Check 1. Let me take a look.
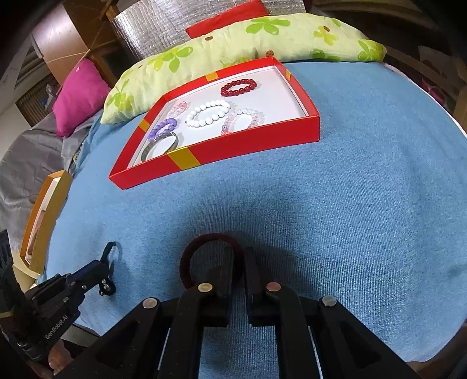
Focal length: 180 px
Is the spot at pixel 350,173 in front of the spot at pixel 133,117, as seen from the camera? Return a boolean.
True
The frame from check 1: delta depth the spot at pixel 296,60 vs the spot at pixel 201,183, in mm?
Depth difference is 117 millimetres.
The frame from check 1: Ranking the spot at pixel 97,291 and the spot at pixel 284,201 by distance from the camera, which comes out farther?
The spot at pixel 97,291 is further away.
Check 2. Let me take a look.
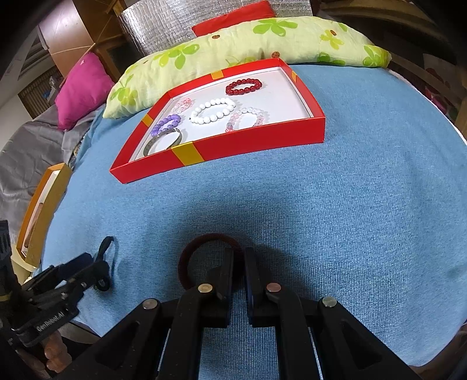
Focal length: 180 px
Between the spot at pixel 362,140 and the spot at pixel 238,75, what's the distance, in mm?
Around 294 millimetres.
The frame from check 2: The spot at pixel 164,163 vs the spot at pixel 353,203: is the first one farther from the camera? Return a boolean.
True
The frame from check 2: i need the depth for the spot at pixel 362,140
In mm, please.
About 143 millimetres from the camera.
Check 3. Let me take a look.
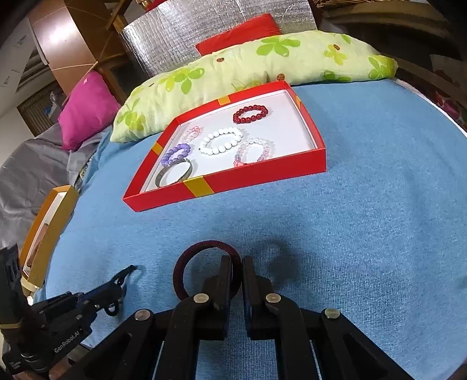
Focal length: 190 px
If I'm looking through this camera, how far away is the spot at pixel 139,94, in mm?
Approximately 486 millimetres.
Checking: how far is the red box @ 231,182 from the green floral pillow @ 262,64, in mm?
I'd say 308 millimetres.
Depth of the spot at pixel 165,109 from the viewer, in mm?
It's about 439 millimetres away.
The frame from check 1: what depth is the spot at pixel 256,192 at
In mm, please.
Close to 148 millimetres.
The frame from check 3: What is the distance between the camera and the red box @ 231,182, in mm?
I'd estimate 201 millimetres.
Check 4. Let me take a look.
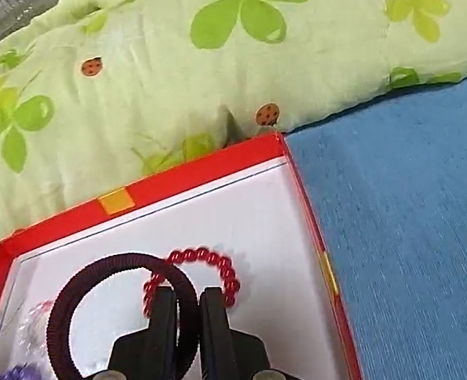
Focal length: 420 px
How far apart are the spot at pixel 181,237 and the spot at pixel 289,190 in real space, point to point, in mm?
The distance is about 83 millimetres.
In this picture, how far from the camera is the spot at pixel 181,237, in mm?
I'd say 295 millimetres.
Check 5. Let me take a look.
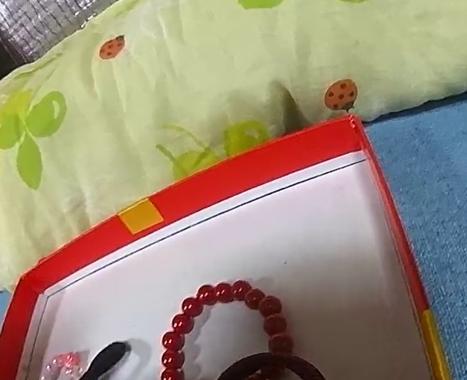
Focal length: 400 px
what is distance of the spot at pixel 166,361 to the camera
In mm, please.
164 millimetres.
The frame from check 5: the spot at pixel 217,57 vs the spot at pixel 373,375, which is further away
The spot at pixel 217,57, I'd say.
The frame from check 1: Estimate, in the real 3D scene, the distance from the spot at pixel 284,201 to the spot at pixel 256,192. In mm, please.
approx 25 millimetres
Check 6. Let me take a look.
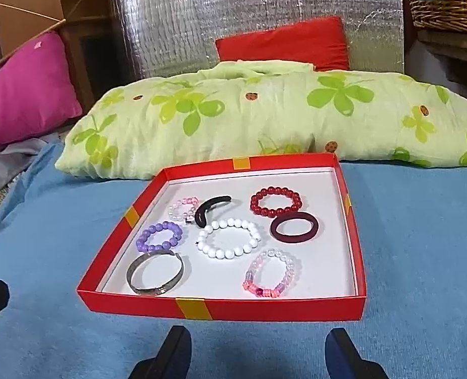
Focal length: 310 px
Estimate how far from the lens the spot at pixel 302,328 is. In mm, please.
Its depth is about 222 millimetres.
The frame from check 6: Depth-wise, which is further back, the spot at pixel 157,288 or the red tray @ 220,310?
The spot at pixel 157,288 is the farther one.
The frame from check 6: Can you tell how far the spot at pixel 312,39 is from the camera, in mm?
Estimated at 873 millimetres.
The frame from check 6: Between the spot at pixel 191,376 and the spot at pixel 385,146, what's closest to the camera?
The spot at pixel 191,376 is nearer.
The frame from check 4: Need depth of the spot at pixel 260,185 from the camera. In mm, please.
Somewhere near 302 millimetres.
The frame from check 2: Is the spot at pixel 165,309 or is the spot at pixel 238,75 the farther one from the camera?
The spot at pixel 238,75 is the more distant one.
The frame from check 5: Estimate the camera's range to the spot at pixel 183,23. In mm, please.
It's about 221 millimetres away.
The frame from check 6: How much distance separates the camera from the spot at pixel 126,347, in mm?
Looks like 234 millimetres.
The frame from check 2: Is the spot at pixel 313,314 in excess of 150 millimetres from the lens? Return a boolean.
False
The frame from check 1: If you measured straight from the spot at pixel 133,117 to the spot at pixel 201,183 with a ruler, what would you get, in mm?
Somewhere around 448 millimetres.
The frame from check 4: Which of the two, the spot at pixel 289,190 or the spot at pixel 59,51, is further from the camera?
I think the spot at pixel 59,51.
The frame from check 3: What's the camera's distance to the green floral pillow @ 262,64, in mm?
Roughly 344 millimetres.
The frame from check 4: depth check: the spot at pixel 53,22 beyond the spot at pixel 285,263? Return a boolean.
True
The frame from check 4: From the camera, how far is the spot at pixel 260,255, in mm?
Somewhere near 258 millimetres.
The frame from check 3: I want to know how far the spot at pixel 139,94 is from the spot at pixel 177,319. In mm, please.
It comes to 614 millimetres.
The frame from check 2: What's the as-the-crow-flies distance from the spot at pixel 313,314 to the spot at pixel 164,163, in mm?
It's about 195 millimetres.
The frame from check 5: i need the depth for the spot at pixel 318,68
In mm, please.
That's 201 millimetres.
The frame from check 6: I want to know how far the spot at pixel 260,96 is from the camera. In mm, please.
Roughly 473 millimetres from the viewpoint.
